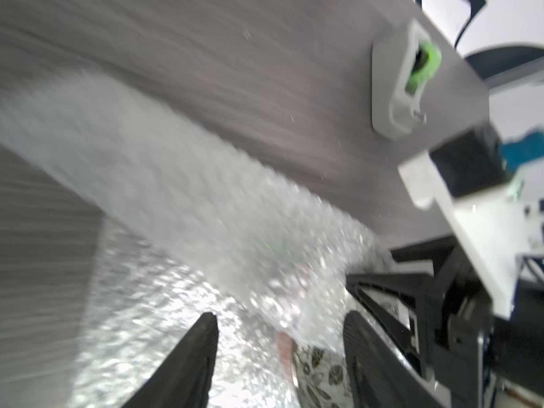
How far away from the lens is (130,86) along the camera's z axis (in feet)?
0.47

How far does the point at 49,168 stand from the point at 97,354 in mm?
99

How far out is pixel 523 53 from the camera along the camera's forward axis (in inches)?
19.42

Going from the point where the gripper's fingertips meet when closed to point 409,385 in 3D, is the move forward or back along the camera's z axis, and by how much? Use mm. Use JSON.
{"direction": "back", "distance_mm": 36}

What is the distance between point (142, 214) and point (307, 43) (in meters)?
0.21

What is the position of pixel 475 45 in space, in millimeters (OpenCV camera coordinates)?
(449, -329, 488)

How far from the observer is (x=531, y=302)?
0.12 metres

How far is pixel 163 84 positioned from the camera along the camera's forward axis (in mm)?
153

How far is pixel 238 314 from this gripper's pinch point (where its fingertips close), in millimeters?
85

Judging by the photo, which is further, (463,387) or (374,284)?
(374,284)

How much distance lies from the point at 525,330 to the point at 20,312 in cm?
25.0

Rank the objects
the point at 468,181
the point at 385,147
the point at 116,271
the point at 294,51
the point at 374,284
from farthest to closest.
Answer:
the point at 385,147
the point at 294,51
the point at 374,284
the point at 116,271
the point at 468,181

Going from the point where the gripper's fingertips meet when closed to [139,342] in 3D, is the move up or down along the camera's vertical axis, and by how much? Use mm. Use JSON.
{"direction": "down", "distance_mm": 31}

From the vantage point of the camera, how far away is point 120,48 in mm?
140

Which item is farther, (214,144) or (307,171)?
(307,171)

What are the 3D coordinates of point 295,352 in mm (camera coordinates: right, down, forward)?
(18, 106, 178)

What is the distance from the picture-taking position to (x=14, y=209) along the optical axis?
0.376ft

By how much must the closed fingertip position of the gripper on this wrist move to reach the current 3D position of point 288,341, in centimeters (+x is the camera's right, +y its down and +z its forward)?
(1.2, 5.4, 8.6)

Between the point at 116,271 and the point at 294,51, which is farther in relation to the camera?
the point at 294,51

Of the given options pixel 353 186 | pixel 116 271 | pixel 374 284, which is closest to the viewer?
pixel 116 271

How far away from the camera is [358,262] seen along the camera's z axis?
0.20 meters

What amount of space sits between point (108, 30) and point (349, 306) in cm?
24.5

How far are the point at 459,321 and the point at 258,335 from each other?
5.06 inches

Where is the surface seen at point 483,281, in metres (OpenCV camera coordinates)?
(0.115, 0.039, 0.123)

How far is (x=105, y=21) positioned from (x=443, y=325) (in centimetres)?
25.9

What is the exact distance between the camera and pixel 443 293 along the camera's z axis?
127mm

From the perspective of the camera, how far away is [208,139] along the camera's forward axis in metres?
0.17
